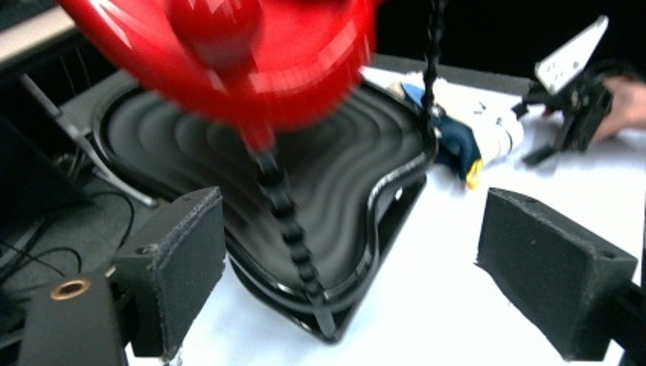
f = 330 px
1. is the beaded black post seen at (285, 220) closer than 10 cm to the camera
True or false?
false
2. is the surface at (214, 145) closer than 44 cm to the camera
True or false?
true
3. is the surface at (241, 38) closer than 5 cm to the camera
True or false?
false
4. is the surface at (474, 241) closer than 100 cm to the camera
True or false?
true
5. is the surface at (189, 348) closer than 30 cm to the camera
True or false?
false
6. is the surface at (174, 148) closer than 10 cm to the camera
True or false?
false
